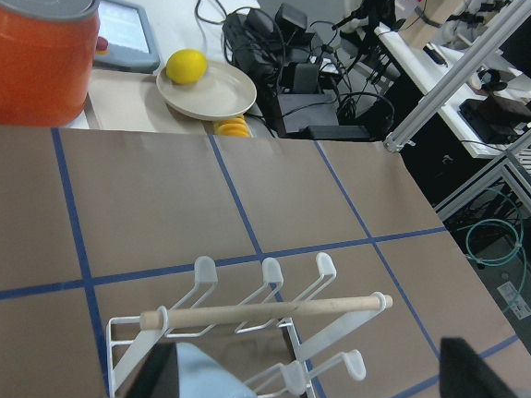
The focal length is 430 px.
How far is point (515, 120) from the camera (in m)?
1.532
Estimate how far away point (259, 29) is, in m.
0.942
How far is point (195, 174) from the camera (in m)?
0.657
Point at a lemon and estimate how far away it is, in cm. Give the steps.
Pixel: (187, 64)
Edge pixels: (166, 66), (206, 66)
Apparent span = 206 - 166 = 40 px
Physical span ≈ 7.8 cm
Depth = focal length × physical span / apparent span = 430 × 7.8 / 40 = 83.8 cm
